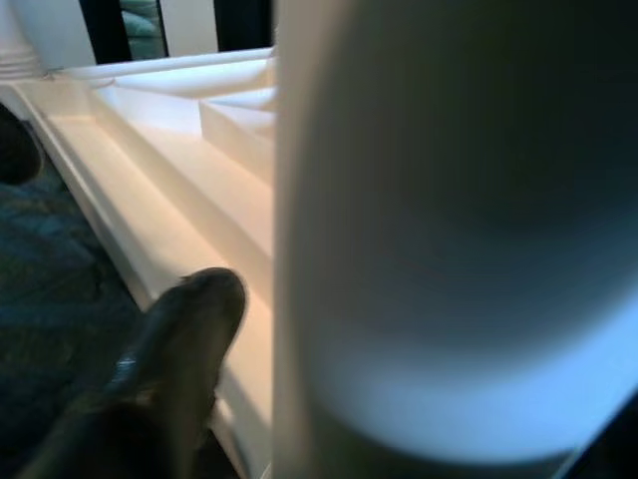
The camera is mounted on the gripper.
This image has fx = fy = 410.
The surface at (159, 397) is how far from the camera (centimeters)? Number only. 6.0
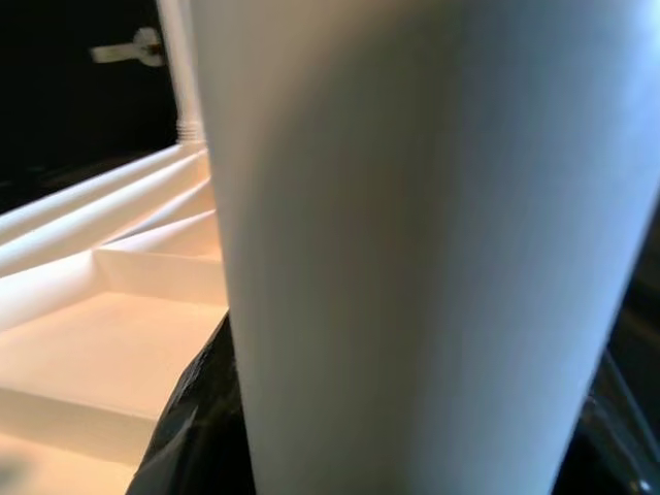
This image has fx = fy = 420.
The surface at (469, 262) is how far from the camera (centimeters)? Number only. 4.8
